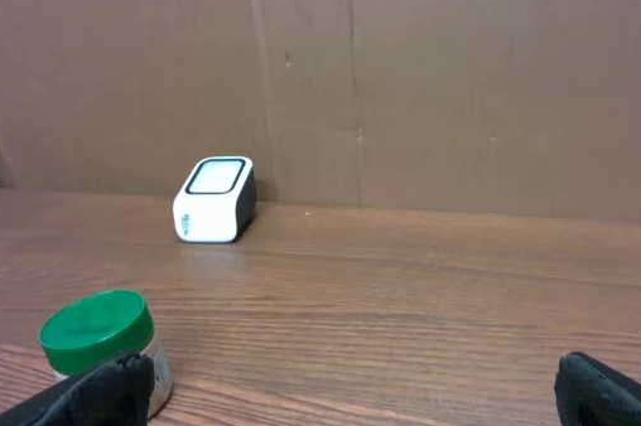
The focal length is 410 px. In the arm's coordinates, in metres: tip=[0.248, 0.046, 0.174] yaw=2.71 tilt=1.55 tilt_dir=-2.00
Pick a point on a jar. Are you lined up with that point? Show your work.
Jar: pixel (99, 343)
Going straight down, the gripper lands: below the picture
Error right in the picture ≈ -0.176 m
Error up in the picture ≈ 0.131 m
Picture right, in the arm's axes = (cos(yaw), sin(yaw)) = (cos(2.71), sin(2.71)) = (-0.908, 0.418)
Picture up, in the arm's axes = (-sin(yaw), cos(yaw)) = (-0.418, -0.908)
Move = error right · picture right + error up · picture up = -0.176 · (-0.908, 0.418) + 0.131 · (-0.418, -0.908) = (0.105, -0.193) m
New position = tip + move = (0.248, 0.046) + (0.105, -0.193) = (0.353, -0.147) m
Distance to move = √(0.105² + (-0.193)²) = 0.220 m
Lined up (within 0.02 m)? 0.220 ≥ 0.02, so no
